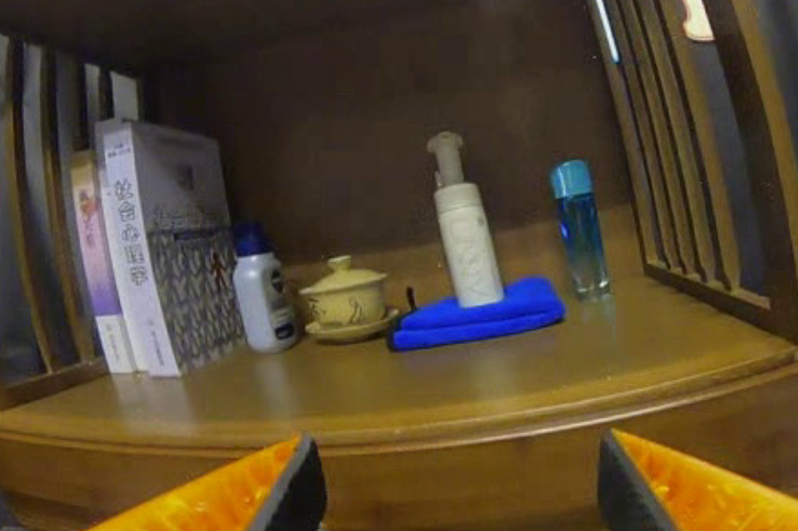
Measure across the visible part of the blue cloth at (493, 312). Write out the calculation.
Real span ≈ 13.7 cm
Opposite edges: (391, 340), (556, 296)
Apparent span = √((556 − 391)² + (340 − 296)²) = 171 px
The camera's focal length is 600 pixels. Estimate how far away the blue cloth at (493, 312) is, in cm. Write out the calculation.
Distance from the camera = focal length × real span / apparent span = 600 × 13.7 / 171 = 48.1 cm
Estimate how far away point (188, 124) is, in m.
0.673
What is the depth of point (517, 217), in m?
0.636
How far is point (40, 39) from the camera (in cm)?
46.4
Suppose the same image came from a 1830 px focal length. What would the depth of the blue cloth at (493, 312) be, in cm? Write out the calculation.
Distance from the camera = focal length × real span / apparent span = 1830 × 13.7 / 171 = 146.6 cm
